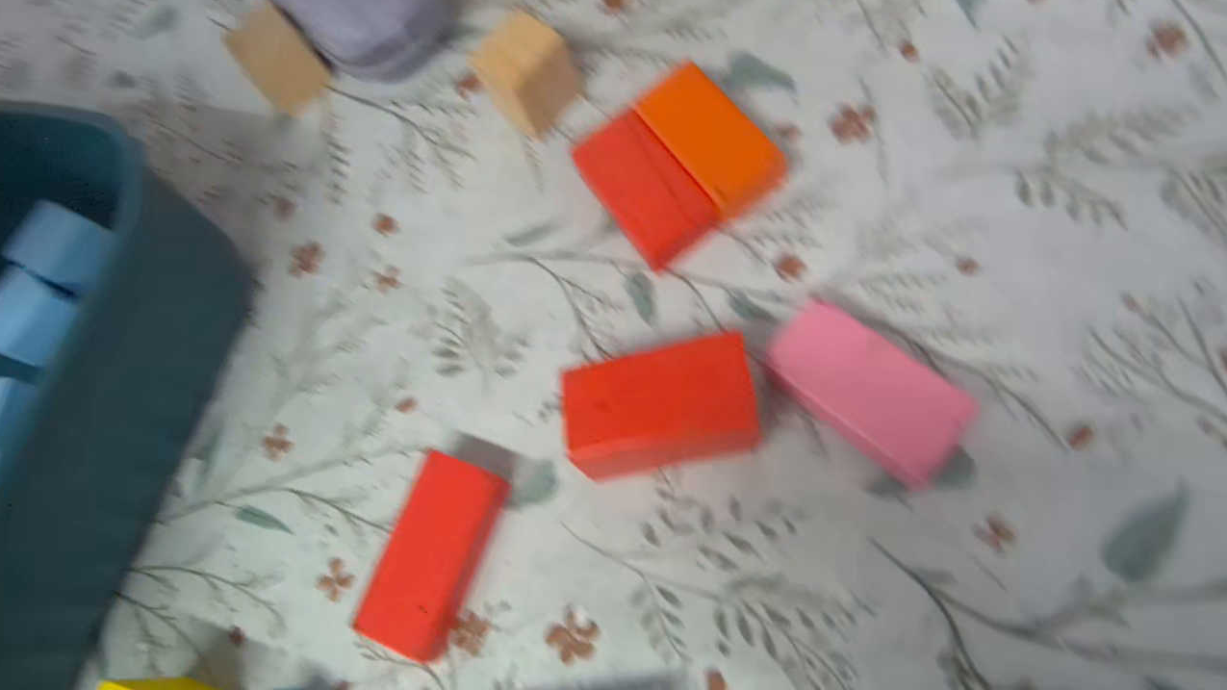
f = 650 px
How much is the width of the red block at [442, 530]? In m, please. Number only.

0.031

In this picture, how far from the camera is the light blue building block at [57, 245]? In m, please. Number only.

0.277

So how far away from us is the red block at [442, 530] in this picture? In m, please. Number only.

0.215

